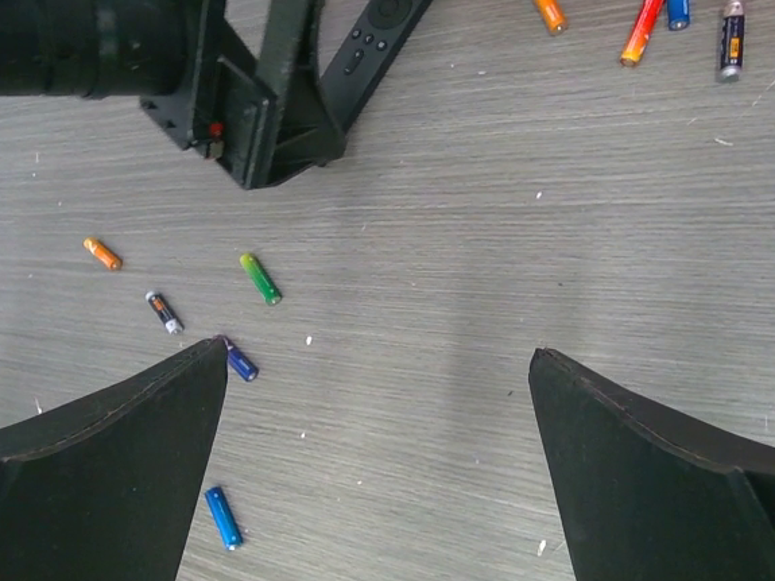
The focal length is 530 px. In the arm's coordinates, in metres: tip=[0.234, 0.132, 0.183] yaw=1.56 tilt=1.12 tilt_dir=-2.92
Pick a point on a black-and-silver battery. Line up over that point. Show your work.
Black-and-silver battery: pixel (732, 14)
Going straight down, the gripper lands at: (508, 375)
Offset right in the image ≈ 0.125 m
Offset up in the image ≈ 0.183 m
Image right, in the arm's axes = (cos(yaw), sin(yaw)) = (cos(1.56), sin(1.56)) = (0.011, 1.000)
Image up, in the arm's axes = (-sin(yaw), cos(yaw)) = (-1.000, 0.011)
Move = offset right · image right + offset up · image up = 0.125 · (0.011, 1.000) + 0.183 · (-1.000, 0.011) = (-0.182, 0.127) m
Target = tip + move = (0.234, 0.132) + (-0.182, 0.127) = (0.052, 0.259) m
Distance to move = √((-0.182)² + 0.127²) = 0.222 m
Lined up already (within 0.02 m)? 0.222 ≥ 0.02, so no
